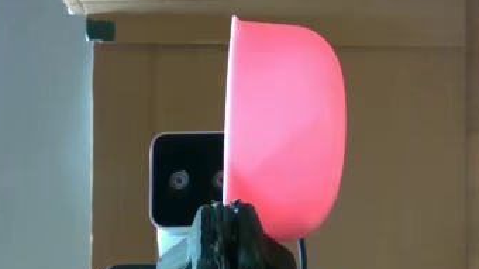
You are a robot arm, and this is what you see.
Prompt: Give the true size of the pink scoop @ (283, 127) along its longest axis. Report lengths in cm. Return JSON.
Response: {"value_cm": 6.3}

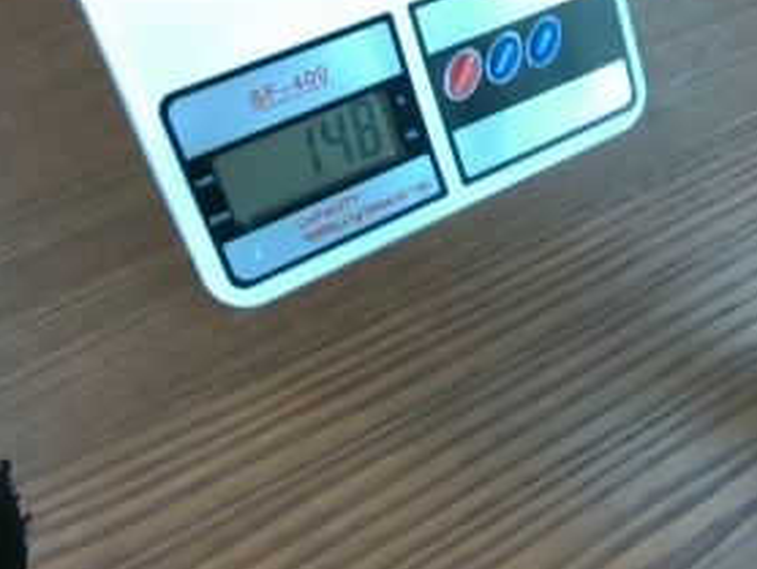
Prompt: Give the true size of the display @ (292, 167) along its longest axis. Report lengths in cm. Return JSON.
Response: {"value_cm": 5.0}

